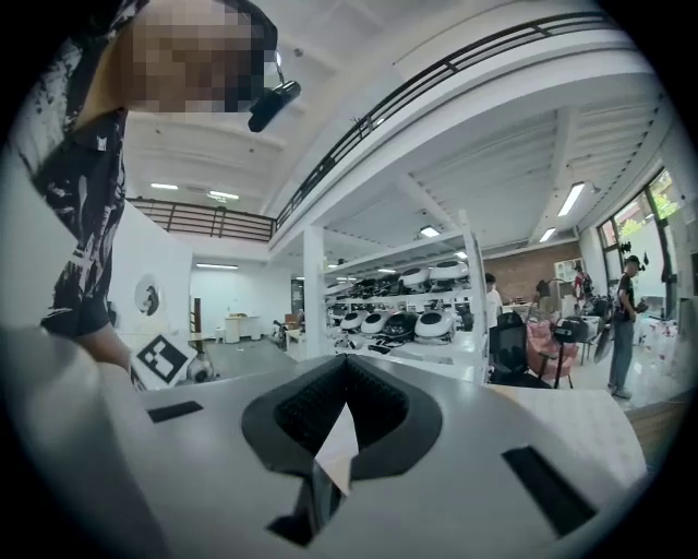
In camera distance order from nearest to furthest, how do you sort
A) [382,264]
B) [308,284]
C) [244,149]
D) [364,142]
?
[364,142], [382,264], [308,284], [244,149]

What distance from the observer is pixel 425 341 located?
1.21m

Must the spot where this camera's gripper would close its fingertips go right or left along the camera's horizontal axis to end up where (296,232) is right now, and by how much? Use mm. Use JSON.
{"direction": "left", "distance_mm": 992}

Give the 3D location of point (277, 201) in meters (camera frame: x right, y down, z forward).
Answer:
(-2.923, -3.081, 6.145)

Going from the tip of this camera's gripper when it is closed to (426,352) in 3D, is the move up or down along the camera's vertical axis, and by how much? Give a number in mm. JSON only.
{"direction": "down", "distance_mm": 537}

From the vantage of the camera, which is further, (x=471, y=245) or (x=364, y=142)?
(x=364, y=142)

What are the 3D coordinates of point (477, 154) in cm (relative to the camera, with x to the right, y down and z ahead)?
(148.5, -141.1, 135.7)

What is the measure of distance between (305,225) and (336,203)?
2.800ft

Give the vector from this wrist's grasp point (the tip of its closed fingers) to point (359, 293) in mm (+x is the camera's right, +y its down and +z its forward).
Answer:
(126, 135, 1736)

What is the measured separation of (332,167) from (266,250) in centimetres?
300.6

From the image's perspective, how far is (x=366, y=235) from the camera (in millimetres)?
3858

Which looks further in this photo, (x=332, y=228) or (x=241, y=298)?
(x=241, y=298)

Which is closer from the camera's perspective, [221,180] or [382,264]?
[382,264]

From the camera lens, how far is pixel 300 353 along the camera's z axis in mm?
3411

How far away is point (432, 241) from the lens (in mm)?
1204

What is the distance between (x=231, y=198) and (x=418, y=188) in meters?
7.53

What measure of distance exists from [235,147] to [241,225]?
2.96 m

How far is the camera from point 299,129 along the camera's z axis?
3759 millimetres

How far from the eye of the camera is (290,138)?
4.20 m

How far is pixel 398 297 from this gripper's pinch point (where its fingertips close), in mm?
1326

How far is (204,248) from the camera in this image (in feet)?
11.05

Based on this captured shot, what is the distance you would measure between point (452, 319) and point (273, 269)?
218.72 inches

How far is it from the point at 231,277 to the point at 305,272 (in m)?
3.58

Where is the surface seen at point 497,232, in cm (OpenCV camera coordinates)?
(399.2, -118.9, 345.4)

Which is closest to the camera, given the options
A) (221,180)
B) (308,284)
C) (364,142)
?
(364,142)

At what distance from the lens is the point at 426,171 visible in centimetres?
177.9

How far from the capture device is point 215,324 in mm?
4003
